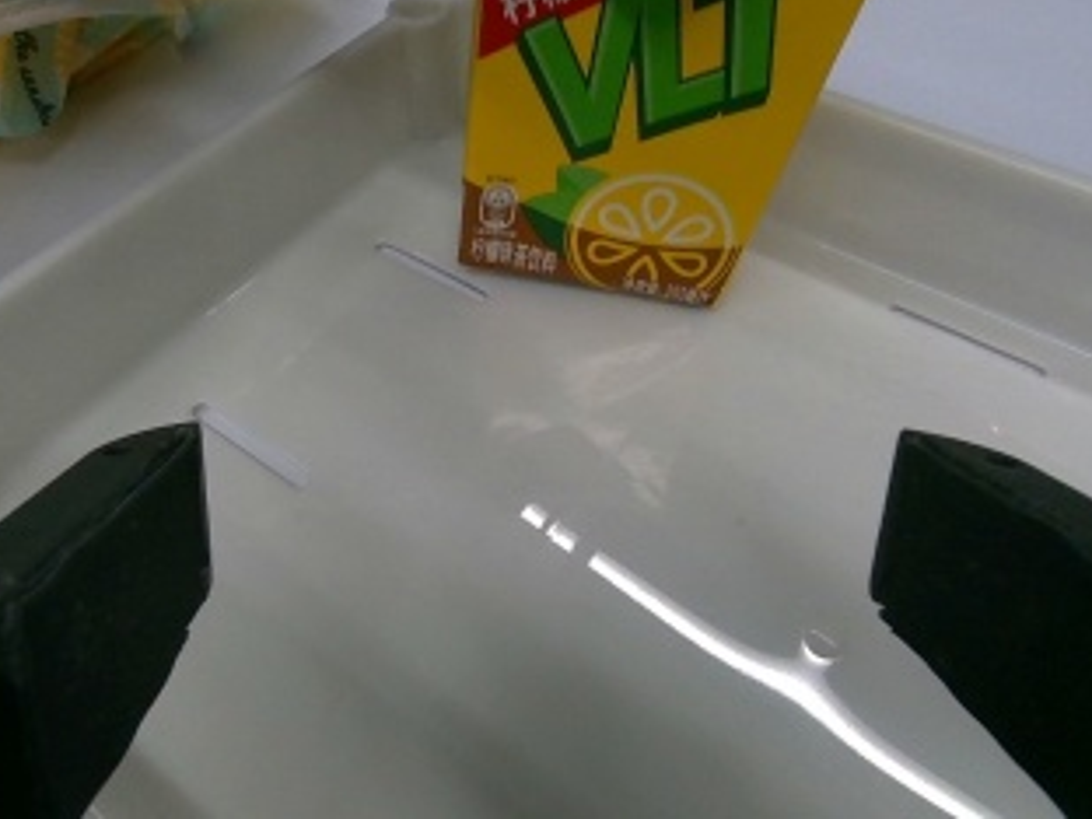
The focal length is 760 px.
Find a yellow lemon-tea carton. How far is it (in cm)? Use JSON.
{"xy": [649, 78], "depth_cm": 14.2}
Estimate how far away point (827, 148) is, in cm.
17.7
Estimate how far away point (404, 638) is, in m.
0.141
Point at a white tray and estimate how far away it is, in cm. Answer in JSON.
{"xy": [540, 621], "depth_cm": 14.2}
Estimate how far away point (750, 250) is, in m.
0.193
